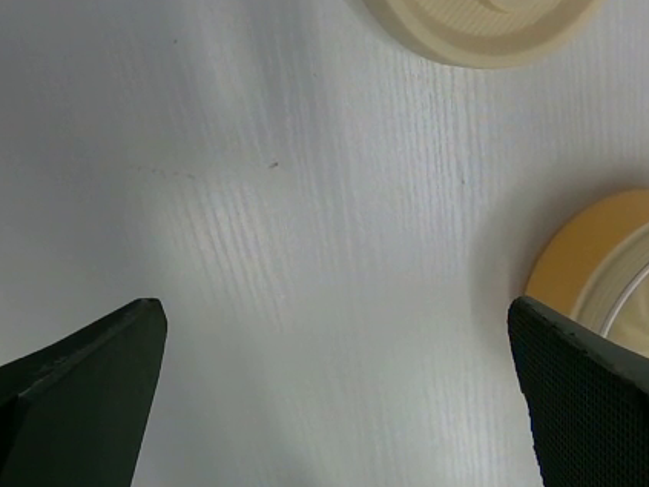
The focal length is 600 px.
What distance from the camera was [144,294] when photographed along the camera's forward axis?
0.794 feet

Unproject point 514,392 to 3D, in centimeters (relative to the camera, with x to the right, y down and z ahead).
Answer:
(10.2, 8.0, 32.2)

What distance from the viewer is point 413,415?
307 millimetres

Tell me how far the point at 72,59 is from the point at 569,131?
0.693ft

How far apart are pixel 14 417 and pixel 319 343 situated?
0.20 m

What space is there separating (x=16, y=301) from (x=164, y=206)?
67 mm

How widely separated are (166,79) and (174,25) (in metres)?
0.02

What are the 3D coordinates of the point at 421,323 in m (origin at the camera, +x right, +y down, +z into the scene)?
(0.046, 0.038, 0.288)

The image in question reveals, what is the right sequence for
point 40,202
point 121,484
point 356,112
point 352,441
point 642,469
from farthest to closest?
point 352,441 > point 356,112 > point 40,202 > point 121,484 > point 642,469

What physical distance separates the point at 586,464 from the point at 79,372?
89mm

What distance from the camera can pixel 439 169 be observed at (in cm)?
26.1

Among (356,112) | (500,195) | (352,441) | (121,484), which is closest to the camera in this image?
(121,484)

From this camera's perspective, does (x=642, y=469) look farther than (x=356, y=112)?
No

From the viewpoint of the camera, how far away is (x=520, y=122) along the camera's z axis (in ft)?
0.87

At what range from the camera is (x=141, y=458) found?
269mm

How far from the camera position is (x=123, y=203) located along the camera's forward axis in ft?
0.74

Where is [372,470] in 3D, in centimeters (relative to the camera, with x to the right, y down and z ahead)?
(2.5, 11.8, 31.2)

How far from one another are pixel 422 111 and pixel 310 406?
0.14 metres

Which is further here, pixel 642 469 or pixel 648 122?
pixel 648 122

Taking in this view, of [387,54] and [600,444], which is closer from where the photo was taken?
[600,444]

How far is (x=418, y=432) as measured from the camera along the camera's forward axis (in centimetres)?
31.2

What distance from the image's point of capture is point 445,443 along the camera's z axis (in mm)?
321

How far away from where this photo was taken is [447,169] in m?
0.26
